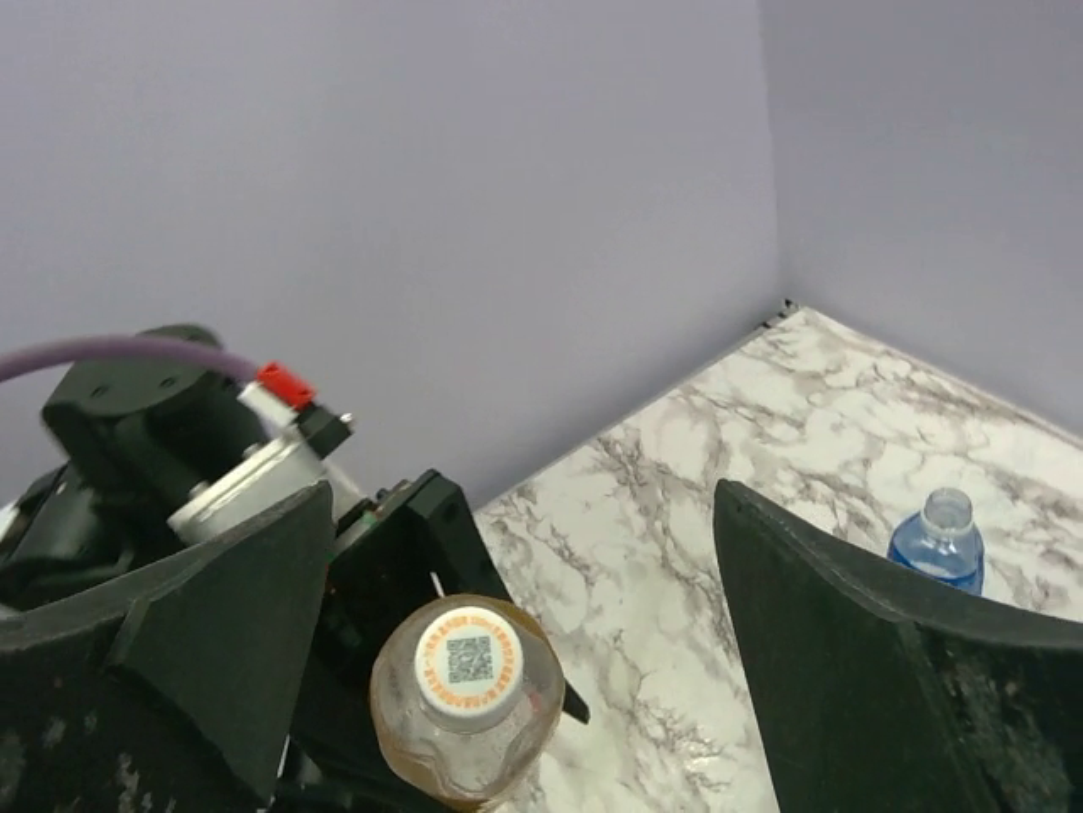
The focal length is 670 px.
farther from camera (the white cap vs the blue-labelled bottle): blue-labelled bottle
gripper opening for the white cap (mm): 28
the white cap at (467, 659) ↔ the blue-labelled bottle at (938, 542) distance (mm): 405
